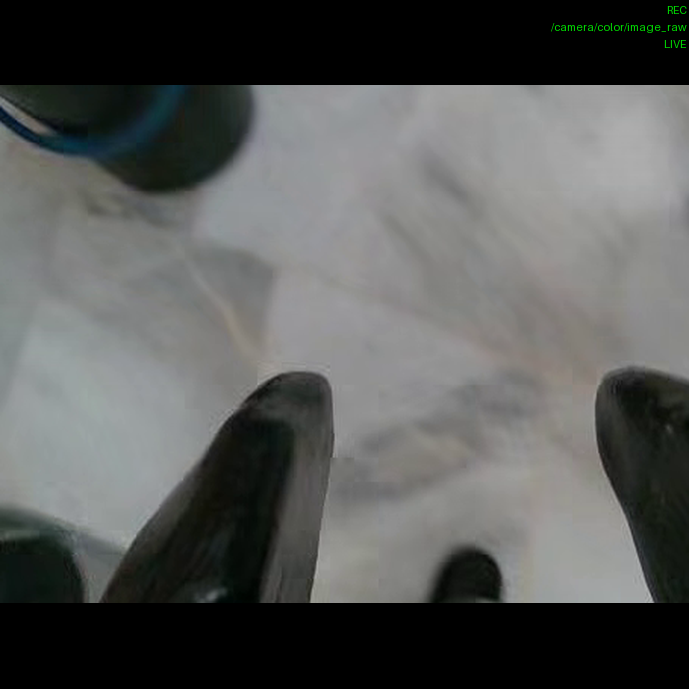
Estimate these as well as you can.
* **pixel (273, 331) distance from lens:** 27.5 inches
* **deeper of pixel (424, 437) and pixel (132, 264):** pixel (132, 264)
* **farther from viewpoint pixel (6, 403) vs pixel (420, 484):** pixel (6, 403)
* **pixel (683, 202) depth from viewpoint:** 25.1 inches
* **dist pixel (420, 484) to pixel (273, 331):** 9.2 inches
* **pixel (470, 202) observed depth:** 26.4 inches
